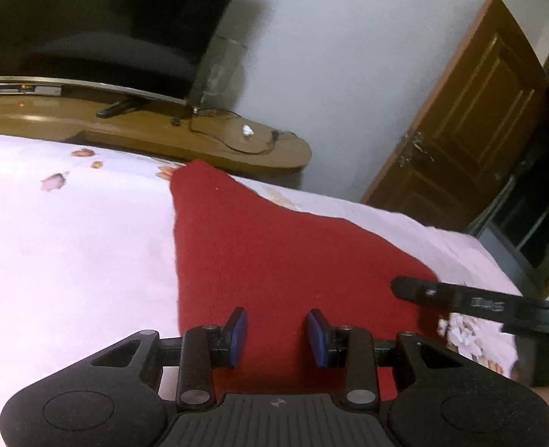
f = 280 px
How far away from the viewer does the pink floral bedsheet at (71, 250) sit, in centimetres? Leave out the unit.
20.3
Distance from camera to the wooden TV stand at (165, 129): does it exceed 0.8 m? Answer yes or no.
No.
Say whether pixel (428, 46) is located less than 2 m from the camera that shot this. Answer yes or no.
Yes.
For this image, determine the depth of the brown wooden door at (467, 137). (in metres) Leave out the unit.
1.144
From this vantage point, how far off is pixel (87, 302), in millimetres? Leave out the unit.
179
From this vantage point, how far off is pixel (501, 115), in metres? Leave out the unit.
1.076
